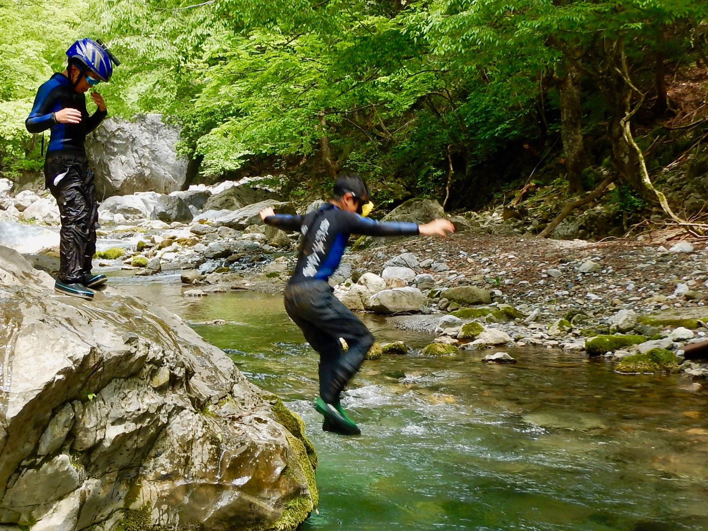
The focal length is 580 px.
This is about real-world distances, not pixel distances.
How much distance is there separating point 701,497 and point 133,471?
378 centimetres

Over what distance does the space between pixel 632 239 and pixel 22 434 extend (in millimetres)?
12937

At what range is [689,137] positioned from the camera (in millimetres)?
15031

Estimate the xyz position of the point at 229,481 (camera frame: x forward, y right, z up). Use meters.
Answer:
(3.39, -0.73, -1.27)

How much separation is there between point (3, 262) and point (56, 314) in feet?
4.18

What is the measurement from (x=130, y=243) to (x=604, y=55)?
18.6 m

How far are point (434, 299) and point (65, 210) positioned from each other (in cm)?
854

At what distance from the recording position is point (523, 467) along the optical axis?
4.68 meters

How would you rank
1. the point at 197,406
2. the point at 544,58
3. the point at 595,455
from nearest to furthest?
the point at 197,406 < the point at 595,455 < the point at 544,58

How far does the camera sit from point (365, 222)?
12.2 feet

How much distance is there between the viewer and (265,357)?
8406 mm

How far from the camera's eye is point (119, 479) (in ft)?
10.3

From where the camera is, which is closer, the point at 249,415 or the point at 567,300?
the point at 249,415

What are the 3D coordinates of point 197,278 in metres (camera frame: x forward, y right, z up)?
(16.28, -4.43, -0.36)

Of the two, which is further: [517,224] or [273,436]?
[517,224]

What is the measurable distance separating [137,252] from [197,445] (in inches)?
783

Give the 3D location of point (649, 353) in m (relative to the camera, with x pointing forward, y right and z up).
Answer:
(7.31, 3.75, -1.12)

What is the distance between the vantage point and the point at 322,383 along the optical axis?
3.79m

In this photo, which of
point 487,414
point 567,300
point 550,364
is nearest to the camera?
point 487,414

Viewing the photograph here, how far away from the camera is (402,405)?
6.27 meters

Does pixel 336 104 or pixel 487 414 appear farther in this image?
pixel 336 104

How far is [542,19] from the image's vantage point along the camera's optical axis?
378 inches

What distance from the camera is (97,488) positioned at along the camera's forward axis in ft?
9.88
